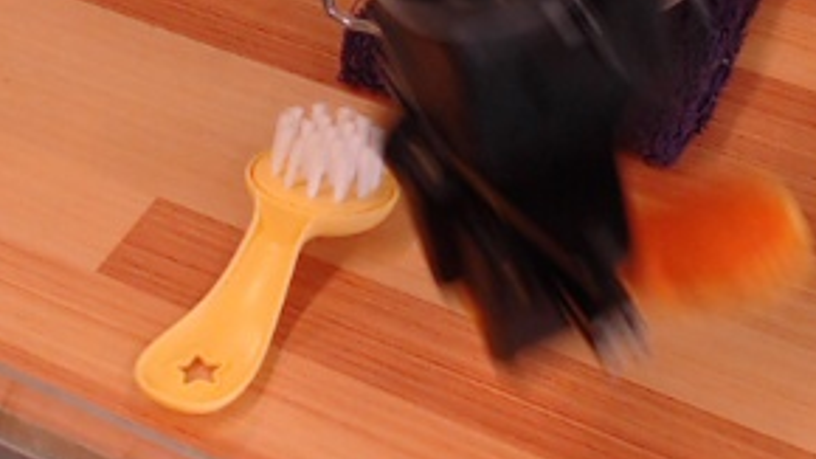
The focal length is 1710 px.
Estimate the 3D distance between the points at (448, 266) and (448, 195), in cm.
2.2
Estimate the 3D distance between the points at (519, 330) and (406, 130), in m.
0.05
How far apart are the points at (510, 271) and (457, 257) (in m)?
0.06
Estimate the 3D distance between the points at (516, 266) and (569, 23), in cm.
5.1
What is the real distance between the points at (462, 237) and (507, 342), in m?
0.04
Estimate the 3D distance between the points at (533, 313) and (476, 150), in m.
0.04
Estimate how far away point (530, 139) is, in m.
0.34
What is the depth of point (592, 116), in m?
0.35
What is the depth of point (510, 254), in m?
0.35
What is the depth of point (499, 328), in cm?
36.5
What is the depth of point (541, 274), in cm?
35.0
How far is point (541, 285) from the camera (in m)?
0.35
